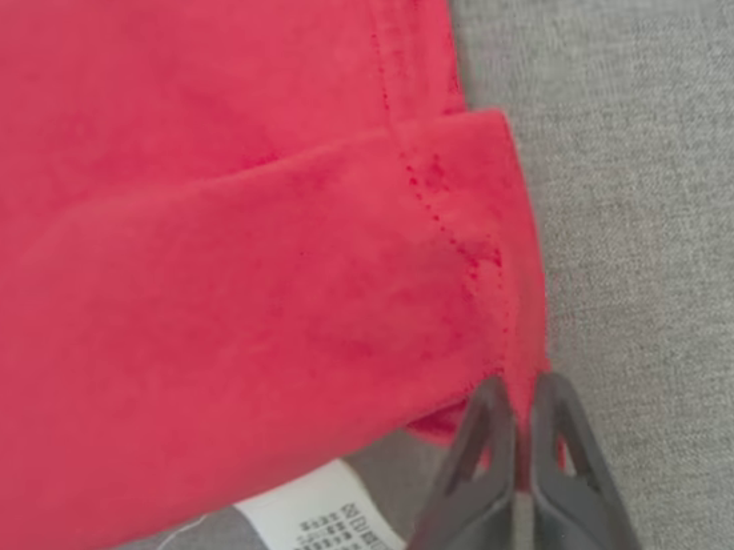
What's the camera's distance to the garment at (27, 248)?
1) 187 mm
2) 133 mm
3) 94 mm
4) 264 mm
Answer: 1) 187 mm
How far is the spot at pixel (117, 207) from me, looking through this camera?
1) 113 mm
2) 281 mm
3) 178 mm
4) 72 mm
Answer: 3) 178 mm
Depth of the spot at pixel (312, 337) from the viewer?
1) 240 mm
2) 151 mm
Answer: 2) 151 mm
